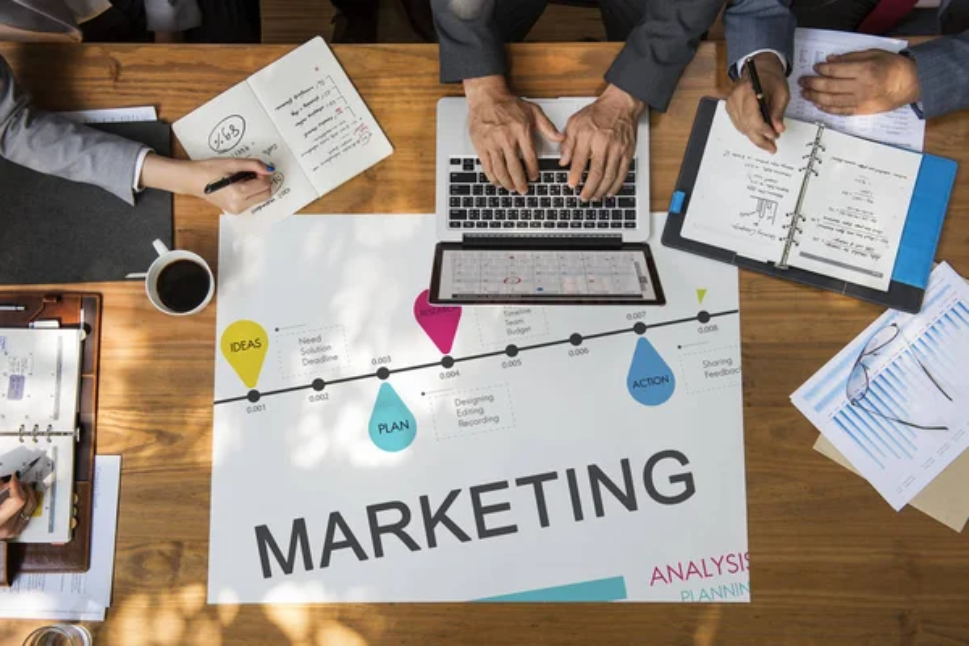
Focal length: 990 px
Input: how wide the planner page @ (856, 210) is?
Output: Roughly 0.15 m
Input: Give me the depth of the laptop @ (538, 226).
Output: Roughly 1.47 m
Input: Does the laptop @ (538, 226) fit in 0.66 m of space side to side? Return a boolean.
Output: True
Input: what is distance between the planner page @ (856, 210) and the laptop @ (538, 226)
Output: Roughly 0.47 m
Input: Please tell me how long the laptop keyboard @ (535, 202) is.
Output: Roughly 0.28 m
